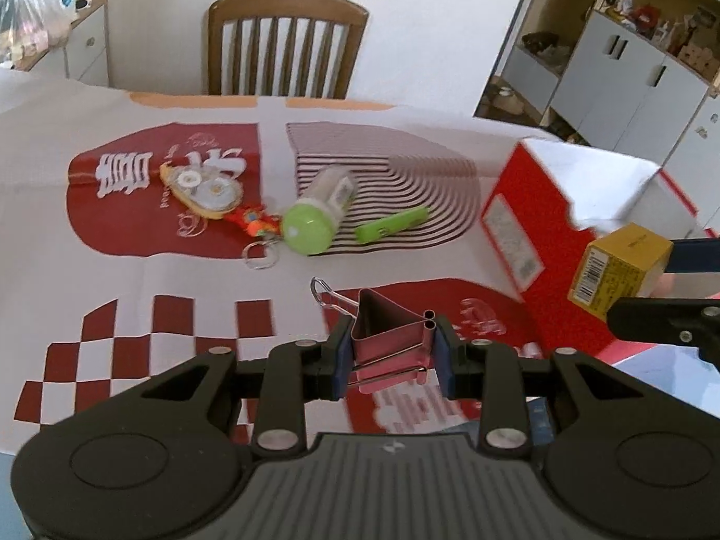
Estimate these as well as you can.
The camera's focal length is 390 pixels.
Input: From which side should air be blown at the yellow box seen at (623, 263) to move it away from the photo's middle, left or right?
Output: left
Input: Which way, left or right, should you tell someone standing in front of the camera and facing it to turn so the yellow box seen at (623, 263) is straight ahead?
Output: left
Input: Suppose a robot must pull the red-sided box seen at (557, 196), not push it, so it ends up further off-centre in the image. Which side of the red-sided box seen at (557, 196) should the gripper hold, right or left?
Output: right
